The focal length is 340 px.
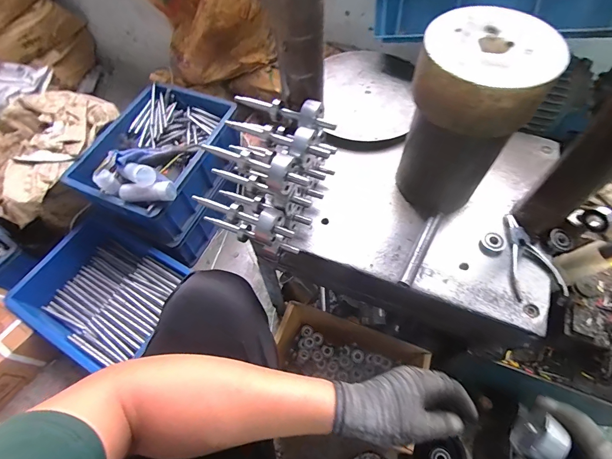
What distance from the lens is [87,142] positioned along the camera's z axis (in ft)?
2.984

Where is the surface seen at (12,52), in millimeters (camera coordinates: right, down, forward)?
(-1037, -624, 1199)

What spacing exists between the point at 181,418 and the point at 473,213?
0.509 m

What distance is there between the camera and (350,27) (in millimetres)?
1022

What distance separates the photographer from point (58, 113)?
3.081ft

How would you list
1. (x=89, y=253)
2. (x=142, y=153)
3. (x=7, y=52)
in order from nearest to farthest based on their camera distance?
(x=142, y=153) < (x=89, y=253) < (x=7, y=52)

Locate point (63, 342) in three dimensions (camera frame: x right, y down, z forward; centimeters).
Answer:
(-56.5, 26.4, 79.2)

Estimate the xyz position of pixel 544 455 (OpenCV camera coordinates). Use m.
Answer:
(0.230, 0.218, 0.329)

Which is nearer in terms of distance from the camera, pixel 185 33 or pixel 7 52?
pixel 185 33

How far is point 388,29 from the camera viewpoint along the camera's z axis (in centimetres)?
67.5

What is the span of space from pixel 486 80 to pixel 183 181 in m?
0.702

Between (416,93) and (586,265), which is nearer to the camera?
(416,93)

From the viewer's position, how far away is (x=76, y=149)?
0.929 m

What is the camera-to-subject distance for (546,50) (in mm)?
362

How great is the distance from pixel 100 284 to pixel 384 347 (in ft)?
2.548

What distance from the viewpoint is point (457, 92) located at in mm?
361

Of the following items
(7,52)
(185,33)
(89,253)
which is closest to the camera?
(89,253)

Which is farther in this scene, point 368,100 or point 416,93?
point 368,100

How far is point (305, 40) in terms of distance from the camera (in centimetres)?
43.1

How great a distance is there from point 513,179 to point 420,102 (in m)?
0.289

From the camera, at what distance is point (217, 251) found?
41.17 inches

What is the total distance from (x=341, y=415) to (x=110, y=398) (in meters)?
0.237

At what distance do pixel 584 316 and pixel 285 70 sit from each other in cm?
60.8
